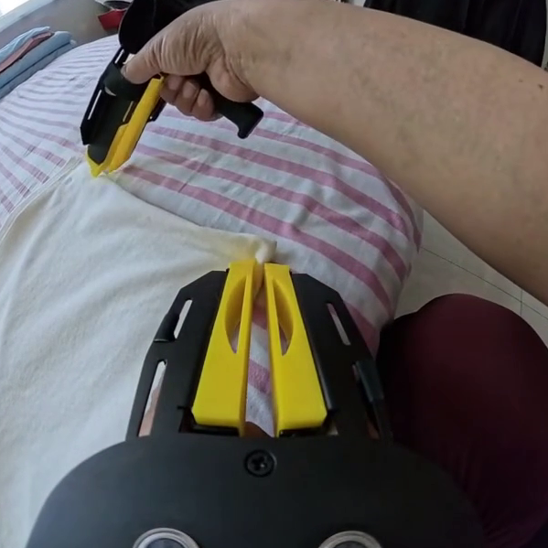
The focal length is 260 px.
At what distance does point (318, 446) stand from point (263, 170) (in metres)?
0.34

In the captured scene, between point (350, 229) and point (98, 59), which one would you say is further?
point (98, 59)

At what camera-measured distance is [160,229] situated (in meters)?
0.29

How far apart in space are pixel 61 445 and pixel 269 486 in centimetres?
31.6

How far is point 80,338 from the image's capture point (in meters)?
0.24

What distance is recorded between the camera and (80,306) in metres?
0.25

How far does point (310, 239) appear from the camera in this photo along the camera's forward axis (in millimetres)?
287

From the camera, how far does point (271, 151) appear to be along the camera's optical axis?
1.151 feet

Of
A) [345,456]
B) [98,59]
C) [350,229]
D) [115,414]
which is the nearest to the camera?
[345,456]

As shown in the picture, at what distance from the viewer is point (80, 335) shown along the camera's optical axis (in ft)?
0.79

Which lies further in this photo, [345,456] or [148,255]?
[148,255]

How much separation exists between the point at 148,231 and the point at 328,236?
21.7 centimetres

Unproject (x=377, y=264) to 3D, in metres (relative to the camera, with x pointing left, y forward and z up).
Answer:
(-0.120, 0.287, 0.010)

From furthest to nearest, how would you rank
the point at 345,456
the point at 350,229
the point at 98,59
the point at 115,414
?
the point at 98,59, the point at 350,229, the point at 115,414, the point at 345,456

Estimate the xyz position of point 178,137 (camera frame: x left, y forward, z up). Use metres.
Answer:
(0.160, 0.383, 0.233)

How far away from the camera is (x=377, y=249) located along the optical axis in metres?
0.29

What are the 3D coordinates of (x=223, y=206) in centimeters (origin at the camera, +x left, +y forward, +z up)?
(6.3, 31.3, 8.5)

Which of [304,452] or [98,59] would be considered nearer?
[304,452]

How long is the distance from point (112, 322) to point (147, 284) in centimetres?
5.9

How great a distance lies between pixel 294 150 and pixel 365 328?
0.26 meters

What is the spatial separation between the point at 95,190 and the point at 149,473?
41.2 cm

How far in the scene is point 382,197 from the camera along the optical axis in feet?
1.06

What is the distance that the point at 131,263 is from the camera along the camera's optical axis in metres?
0.27
